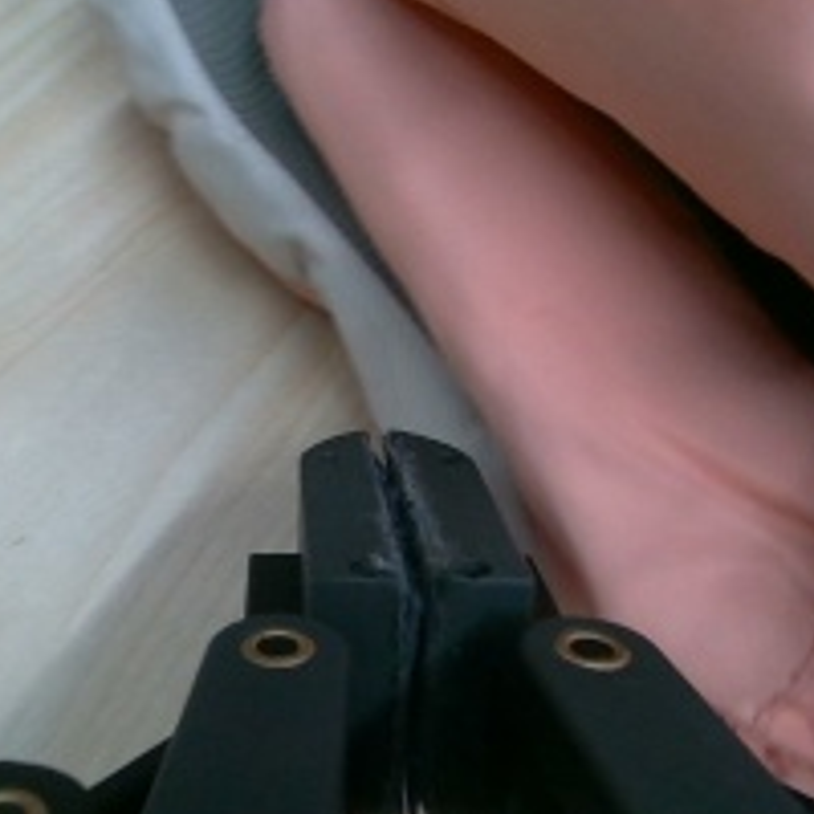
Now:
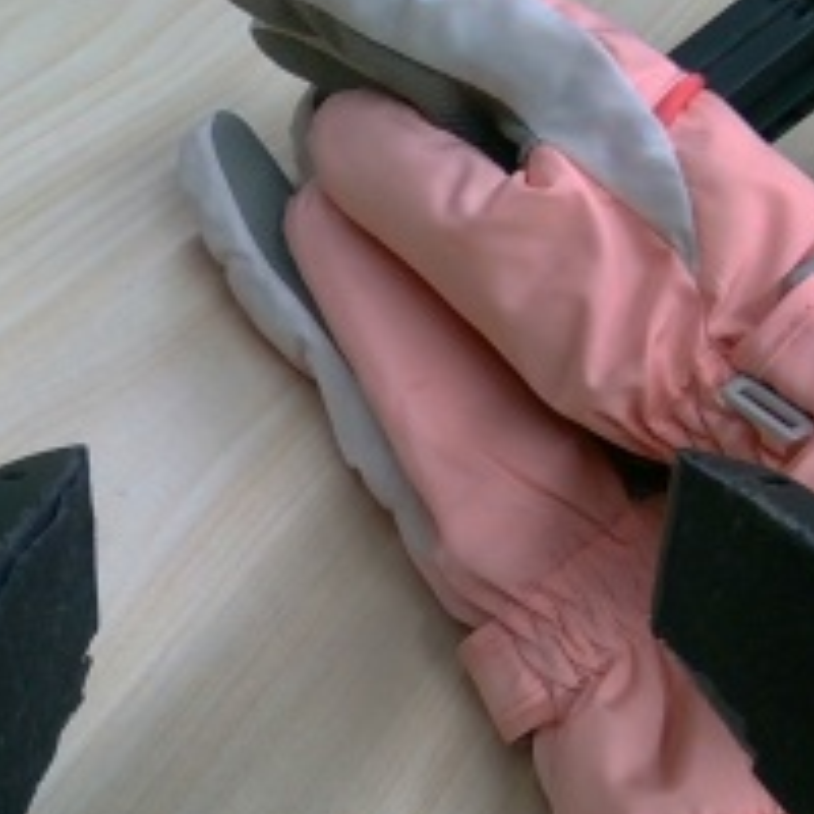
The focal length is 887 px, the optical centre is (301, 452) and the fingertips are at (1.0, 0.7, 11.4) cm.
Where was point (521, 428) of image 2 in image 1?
[728, 377]
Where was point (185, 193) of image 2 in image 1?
[97, 19]
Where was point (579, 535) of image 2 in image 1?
out of view
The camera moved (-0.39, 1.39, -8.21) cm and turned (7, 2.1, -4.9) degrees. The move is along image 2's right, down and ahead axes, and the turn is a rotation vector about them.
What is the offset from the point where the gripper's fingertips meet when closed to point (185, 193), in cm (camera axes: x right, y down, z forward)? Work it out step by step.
In image 1: (97, 19)
Lens distortion: small
With the camera's turn undone = (97, 19) rotated by (-7, -2.1, 4.9) degrees = (106, 127)
Disparity in x = 106 - 185 = -79 px
Pixels from centre = 106 - 301 = -195 px
Depth = (focal length * move right - pixels from centre * move ahead) / disparity = (887 * (-0.39) - (-195) * (-8.21)) / (-79) = (-345.93 - 1600.95) / (-79) = -1946.88 / (-79) = 24.6 cm
Right of the camera = (x - centre x) * depth / focal length = (185 - 301) * 24.6 / 887 = -3.2 cm
Down from the camera = (y - centre y) * depth / focal length = (193 - 452) * 24.6 / 887 = -7.2 cm
Offset = (right, down, depth) - fingertips = (-3.2, -7.2, 24.6) - (1.0, 0.7, 11.4) = (-4.2, -7.9, 13.2) cm
Is that point where the fingertips would close? no
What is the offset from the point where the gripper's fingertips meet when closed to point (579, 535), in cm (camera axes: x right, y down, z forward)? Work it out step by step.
In image 1: out of view, so can't triangulate
Depth by eye: about 17.8 cm
Right of the camera = (x - centre x) * depth / focal length = (579 - 301) * 17.8 / 887 = 5.6 cm
Down from the camera = (y - centre y) * depth / focal length = (535 - 452) * 17.8 / 887 = 1.7 cm
Offset = (right, down, depth) - fingertips = (5.6, 1.7, 17.8) - (1.0, 0.7, 11.4) = (4.6, 1.0, 6.4) cm
Is that point where the fingertips would close? no
